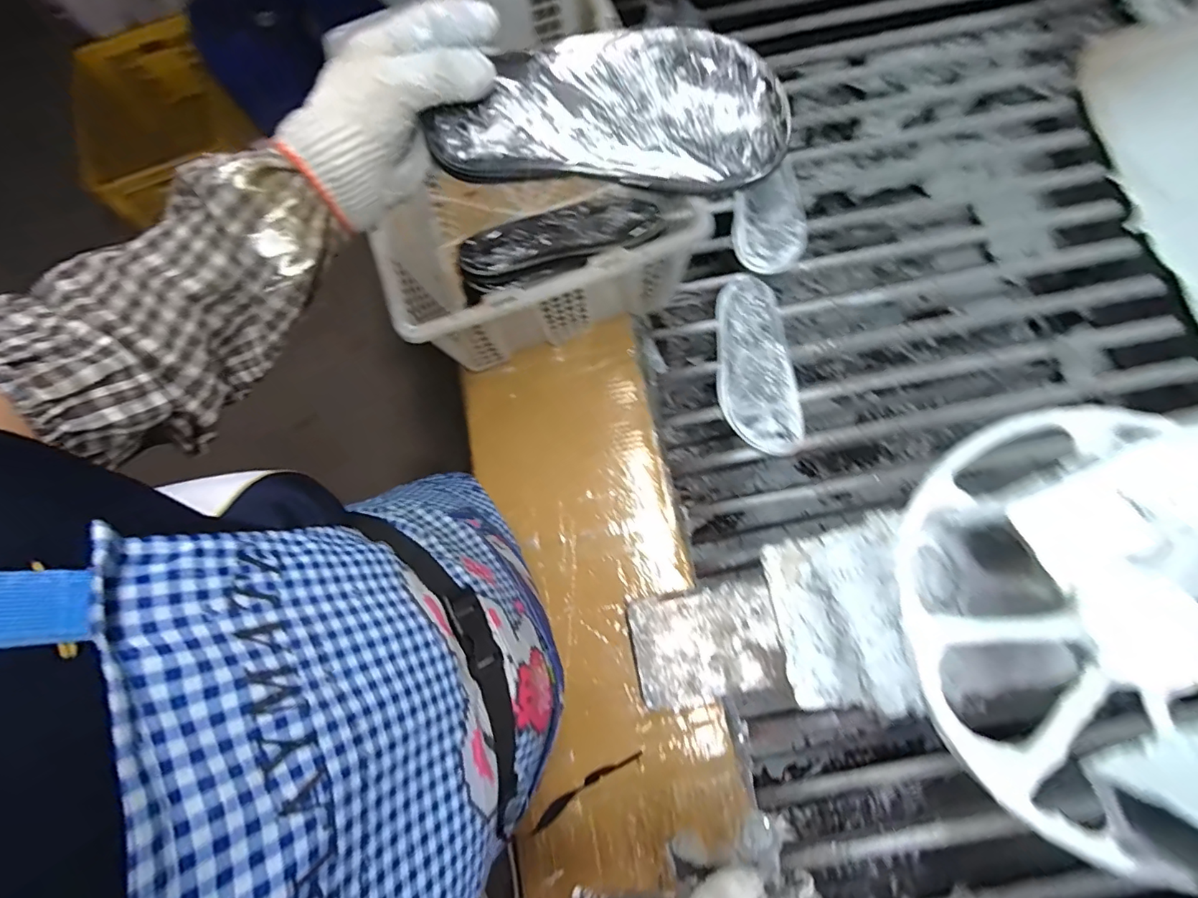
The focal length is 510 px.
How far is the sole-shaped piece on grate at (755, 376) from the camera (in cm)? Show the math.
Edge pixels: (738, 276), (771, 455)
Real span ≈ 24.5 cm
Span in the image = √((771 − 738)² + (455 − 276)²) = 182 px
Depth = focal length × real span / span in the image = 510 × 24.5 / 182 = 68.7 cm
